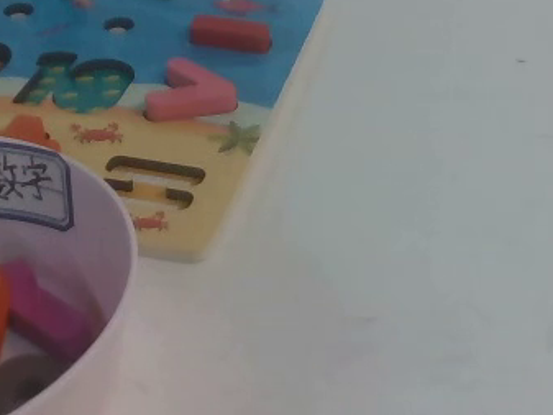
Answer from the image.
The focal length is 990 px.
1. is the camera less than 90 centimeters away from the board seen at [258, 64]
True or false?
True.
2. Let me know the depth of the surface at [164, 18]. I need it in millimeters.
The distance between the lens and the surface at [164, 18] is 428 millimeters.
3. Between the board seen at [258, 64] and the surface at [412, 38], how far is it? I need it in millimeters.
A string stretched from the surface at [412, 38] to the board seen at [258, 64] would measure 70 millimeters.
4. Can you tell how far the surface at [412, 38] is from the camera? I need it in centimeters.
From where the picture was taken, the surface at [412, 38] is about 42.2 centimeters away.
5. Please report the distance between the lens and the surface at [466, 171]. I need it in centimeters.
Looking through the camera, the surface at [466, 171] is about 35.0 centimeters away.
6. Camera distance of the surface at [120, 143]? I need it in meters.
The surface at [120, 143] sits 0.359 meters from the camera.
